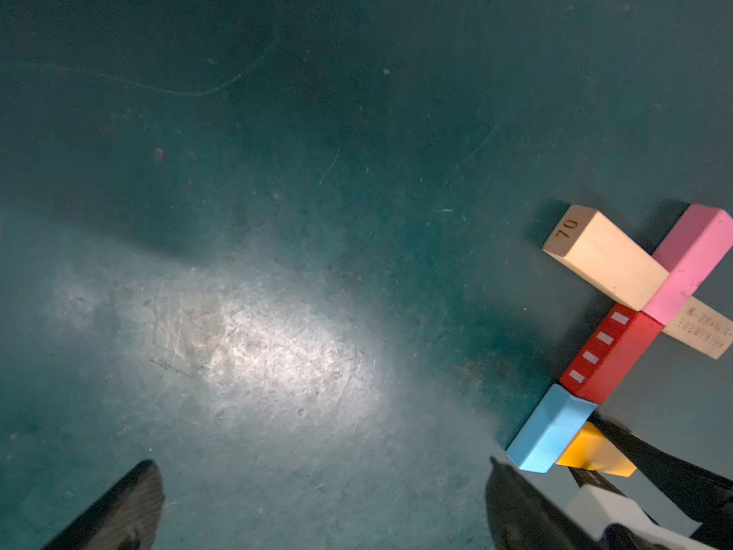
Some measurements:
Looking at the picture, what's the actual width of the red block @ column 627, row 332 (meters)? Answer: Roughly 0.028 m.
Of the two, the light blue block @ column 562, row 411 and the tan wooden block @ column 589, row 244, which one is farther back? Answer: The light blue block sits farther back.
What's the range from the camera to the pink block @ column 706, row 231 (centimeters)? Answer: Its depth is about 17.8 cm.
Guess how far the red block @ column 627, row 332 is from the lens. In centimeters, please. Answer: It's 19.4 cm away.
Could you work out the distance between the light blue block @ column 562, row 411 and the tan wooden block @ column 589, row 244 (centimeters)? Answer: About 10.1 cm.
